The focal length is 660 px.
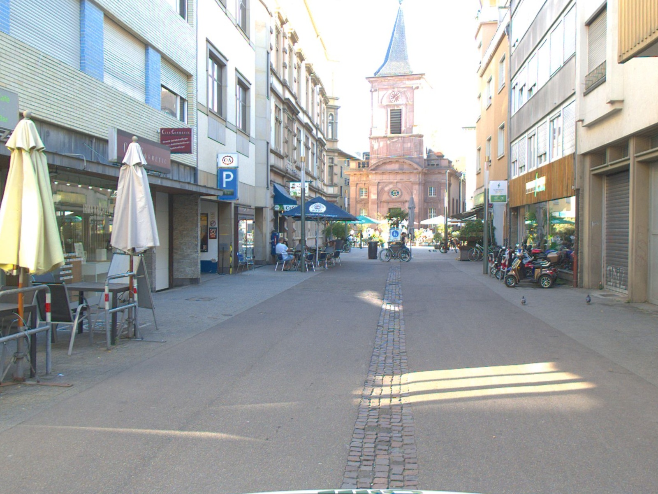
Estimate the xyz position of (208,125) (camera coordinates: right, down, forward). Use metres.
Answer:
(-3.89, -3.72, 21.42)

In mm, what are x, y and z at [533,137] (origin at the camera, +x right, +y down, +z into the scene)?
(8027, -4093, 25981)

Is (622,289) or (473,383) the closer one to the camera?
(473,383)

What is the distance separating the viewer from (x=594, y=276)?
1874cm

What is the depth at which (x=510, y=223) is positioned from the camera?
102 feet

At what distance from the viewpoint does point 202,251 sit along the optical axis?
24776 millimetres

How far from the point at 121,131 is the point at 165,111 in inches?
161

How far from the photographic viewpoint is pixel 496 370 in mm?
7862

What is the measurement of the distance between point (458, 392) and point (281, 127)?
29596 mm

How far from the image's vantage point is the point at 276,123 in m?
33.9

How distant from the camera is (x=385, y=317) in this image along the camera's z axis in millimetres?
13587

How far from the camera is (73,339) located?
8.44 metres

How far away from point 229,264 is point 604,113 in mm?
13957

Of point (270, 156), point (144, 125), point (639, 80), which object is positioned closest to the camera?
point (639, 80)

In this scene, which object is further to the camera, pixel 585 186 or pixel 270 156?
pixel 270 156

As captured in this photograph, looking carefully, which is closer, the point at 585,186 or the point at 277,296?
the point at 277,296

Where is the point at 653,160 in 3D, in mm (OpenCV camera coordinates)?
(7392, -1868, 15057)

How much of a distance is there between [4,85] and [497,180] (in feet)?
80.4

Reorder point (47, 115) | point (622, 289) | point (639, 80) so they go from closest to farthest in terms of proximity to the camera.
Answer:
point (47, 115)
point (639, 80)
point (622, 289)

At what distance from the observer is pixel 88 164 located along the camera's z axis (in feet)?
36.7

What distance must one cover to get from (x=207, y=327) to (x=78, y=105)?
4.81 meters

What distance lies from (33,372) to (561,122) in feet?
59.8

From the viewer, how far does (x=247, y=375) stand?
24.5 ft
